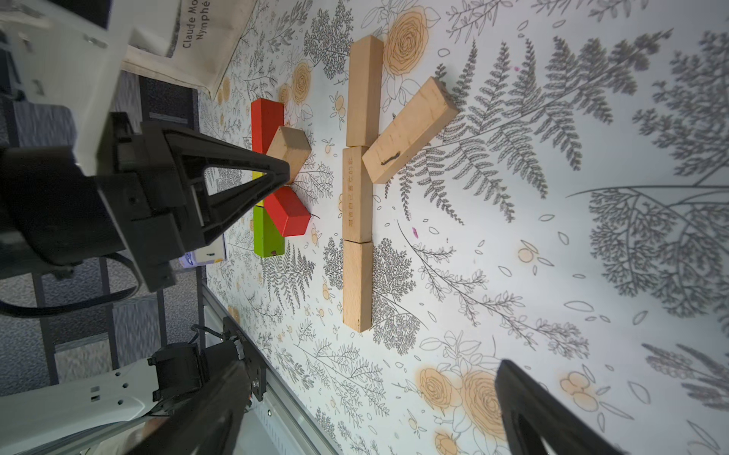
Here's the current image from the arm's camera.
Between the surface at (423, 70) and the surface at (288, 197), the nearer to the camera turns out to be the surface at (423, 70).
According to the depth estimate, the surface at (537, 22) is 0.130 m from the camera.
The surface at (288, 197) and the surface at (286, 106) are 0.106 m apart.
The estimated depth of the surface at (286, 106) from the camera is 0.313 m.
